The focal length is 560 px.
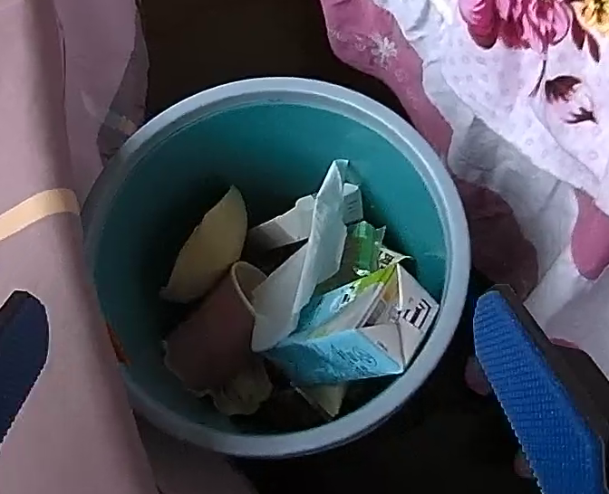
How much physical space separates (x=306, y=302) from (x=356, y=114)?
12.6cm

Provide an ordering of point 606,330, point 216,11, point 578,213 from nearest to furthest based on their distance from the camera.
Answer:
point 578,213 < point 606,330 < point 216,11

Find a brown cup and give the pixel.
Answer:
[216, 328]

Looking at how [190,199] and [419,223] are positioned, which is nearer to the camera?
[419,223]

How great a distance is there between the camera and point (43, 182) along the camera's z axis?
11.16 inches

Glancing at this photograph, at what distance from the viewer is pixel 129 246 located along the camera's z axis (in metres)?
0.374

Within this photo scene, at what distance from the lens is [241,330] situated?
0.393m

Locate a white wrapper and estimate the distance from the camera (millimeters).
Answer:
(314, 238), 375 millimeters

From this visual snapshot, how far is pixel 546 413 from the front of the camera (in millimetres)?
85

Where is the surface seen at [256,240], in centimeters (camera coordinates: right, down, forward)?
(-3.7, -0.5, 44.0)

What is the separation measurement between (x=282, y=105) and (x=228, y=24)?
73.3 cm

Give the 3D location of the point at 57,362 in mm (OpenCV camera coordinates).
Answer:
(-117, 60, 248)

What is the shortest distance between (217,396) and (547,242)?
0.290m

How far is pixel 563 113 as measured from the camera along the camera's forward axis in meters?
0.303

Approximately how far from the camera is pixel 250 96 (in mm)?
362

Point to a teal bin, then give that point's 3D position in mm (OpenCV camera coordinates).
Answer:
[126,212], at (-119, -21, 362)

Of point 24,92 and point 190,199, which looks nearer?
point 24,92

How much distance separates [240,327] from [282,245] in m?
0.074

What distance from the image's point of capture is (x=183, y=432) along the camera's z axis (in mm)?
285

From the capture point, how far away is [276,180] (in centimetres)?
43.7

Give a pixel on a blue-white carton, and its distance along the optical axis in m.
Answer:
(352, 348), 0.295 m
